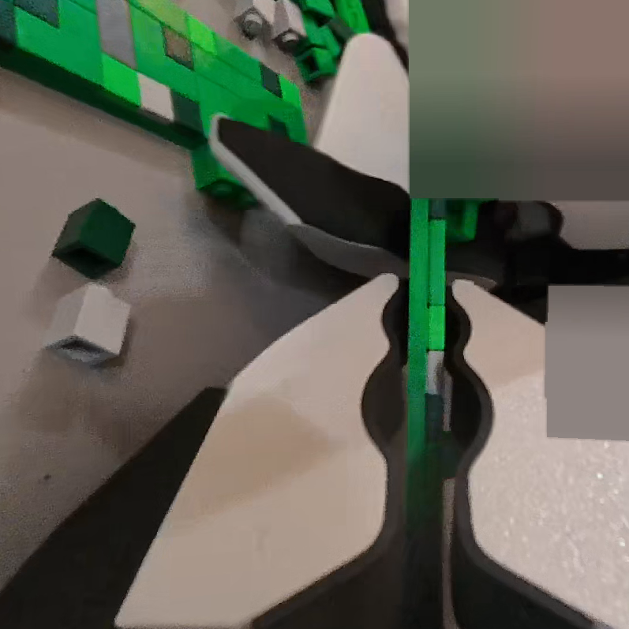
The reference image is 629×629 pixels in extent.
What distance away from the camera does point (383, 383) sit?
0.098 meters

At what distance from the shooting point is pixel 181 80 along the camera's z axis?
5.82 inches

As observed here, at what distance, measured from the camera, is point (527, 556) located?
66 mm

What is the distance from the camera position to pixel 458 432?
4.12 inches

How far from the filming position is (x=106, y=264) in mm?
119
